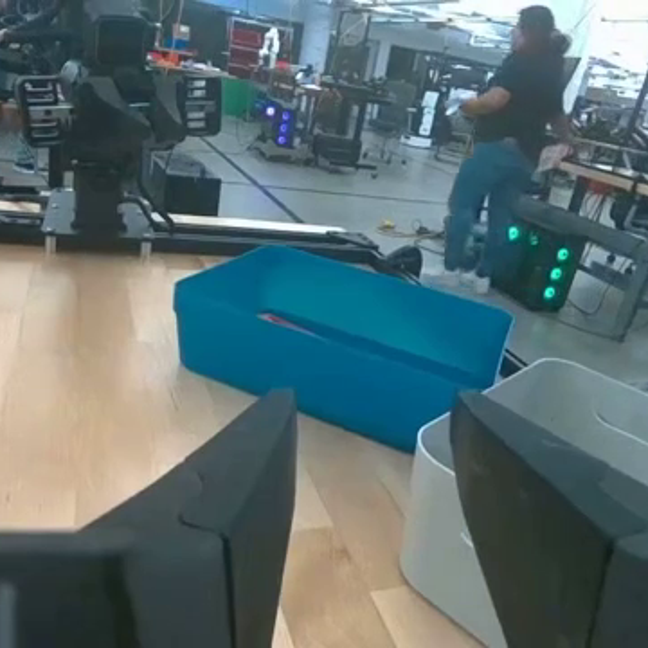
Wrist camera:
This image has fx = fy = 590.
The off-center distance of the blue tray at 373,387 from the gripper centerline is 3.1 cm to the right.
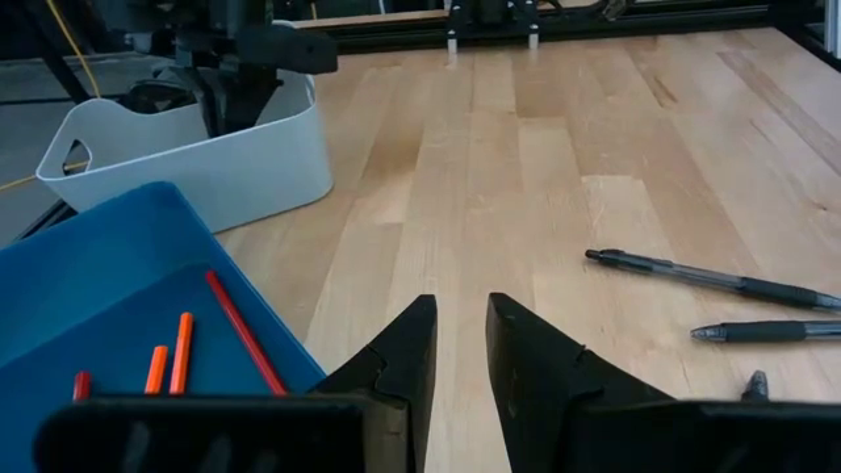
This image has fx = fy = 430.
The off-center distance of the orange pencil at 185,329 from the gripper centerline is 16.0 cm to the left.
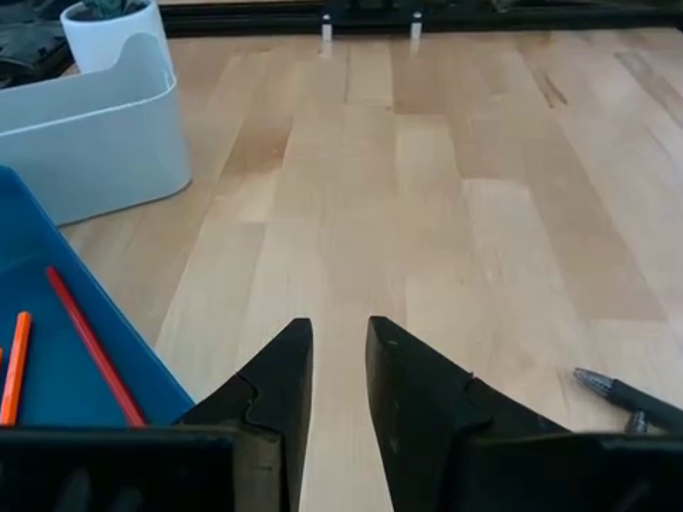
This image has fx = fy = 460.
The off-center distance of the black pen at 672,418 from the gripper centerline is 16.0 cm to the right.
